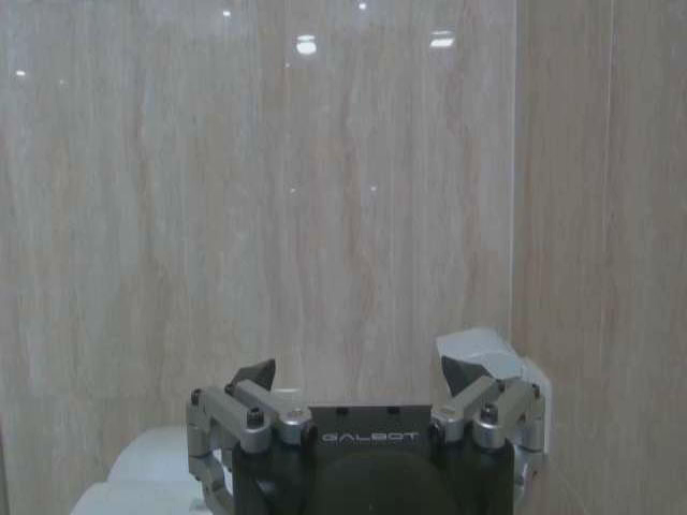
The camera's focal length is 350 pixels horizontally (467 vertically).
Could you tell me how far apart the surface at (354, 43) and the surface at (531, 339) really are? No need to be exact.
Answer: ~19 inches
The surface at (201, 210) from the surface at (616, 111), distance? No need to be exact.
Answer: Best guess: 25 inches.
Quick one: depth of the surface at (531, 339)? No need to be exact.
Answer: The surface at (531, 339) sits about 22 inches away.
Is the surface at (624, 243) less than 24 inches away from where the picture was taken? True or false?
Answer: true
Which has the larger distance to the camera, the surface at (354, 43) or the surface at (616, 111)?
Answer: The surface at (354, 43) is further.
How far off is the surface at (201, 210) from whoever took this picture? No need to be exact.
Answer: Depth: 26 inches.
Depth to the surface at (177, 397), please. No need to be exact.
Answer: I'd say 27 inches.
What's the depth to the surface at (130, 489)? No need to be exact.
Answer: It's 19 inches away.
